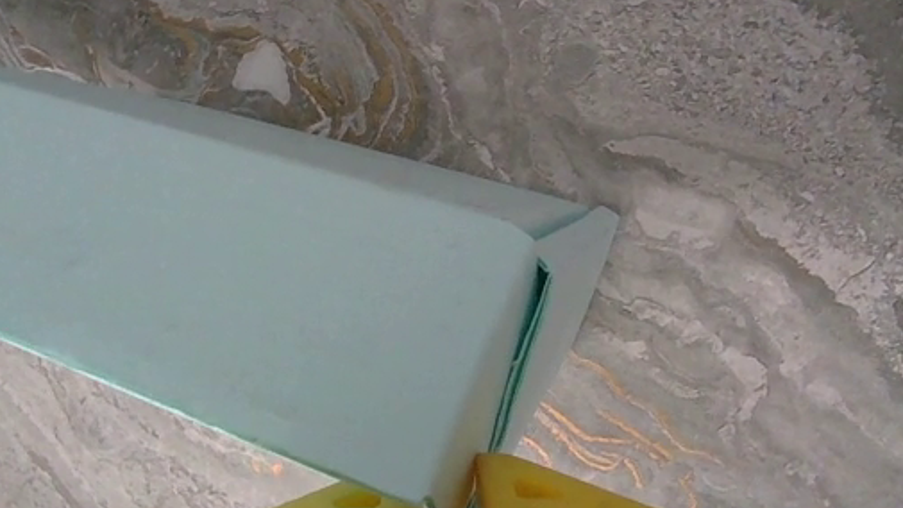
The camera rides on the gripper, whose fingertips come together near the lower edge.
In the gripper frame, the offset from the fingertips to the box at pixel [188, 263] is 3 centimetres left, 3 centimetres up and 1 centimetre forward.
